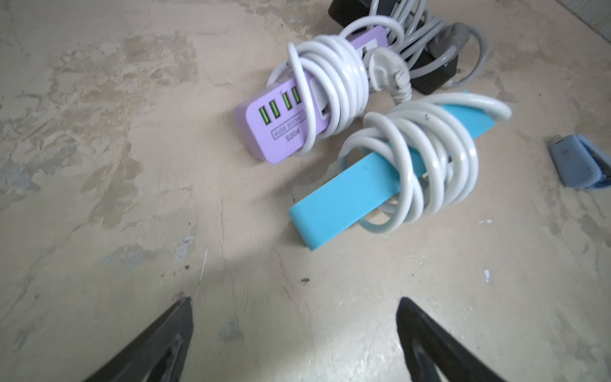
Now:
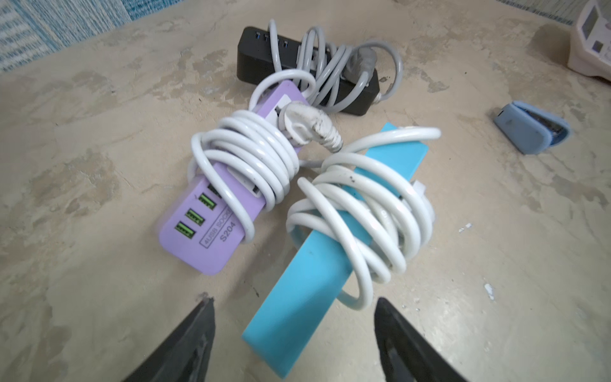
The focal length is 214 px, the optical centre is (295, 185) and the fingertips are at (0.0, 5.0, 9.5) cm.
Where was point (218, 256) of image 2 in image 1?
[279, 150]
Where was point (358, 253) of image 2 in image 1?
[410, 180]
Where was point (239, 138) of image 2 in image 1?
[332, 55]
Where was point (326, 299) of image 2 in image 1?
[368, 206]
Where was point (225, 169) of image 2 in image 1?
[309, 80]
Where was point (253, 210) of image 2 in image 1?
[318, 126]
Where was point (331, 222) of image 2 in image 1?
[396, 147]
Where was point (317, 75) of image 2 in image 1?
[404, 36]
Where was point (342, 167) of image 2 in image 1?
[416, 110]
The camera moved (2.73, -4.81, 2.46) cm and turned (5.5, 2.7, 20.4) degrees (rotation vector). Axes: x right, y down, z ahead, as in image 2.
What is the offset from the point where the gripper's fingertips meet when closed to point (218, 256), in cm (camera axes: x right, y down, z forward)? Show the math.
Same point in image 1: (279, 150)
Lens distortion: small, but non-square pixels can throw off triangulation
Estimated depth: about 14.5 cm
Right of the camera: about -5.2 cm
Down from the camera: about 4.5 cm
Offset = (right, down, depth) - fingertips = (-5.2, 4.5, 14.5) - (0.0, 5.0, 9.5) = (-5.2, -0.5, 5.0) cm
Would closing now pinch that exact spot? no
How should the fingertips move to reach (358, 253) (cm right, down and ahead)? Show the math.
Same point in image 1: (410, 180)
Lens distortion: small
Without the rotation = (410, 180) rotated by (-5.5, -2.7, -20.4) degrees = (392, 163)
Shift in y = 163 - 253 = -90 px
Pixels from centre = 163 - 185 = -22 px
Depth = (focal length * move down - pixels from centre * move ahead) / shift = (214 * (-4.81) - (-22) * 2.46) / (-90) = (-1029.34 - (-54.12)) / (-90) = -975.22 / (-90) = 10.8 cm
Right of the camera: about 3.2 cm
Down from the camera: about 3.2 cm
Offset = (right, down, depth) - fingertips = (3.2, 3.2, 10.8) - (0.0, 5.0, 9.5) = (3.2, -1.8, 1.3) cm
Would closing now pinch that exact spot? no
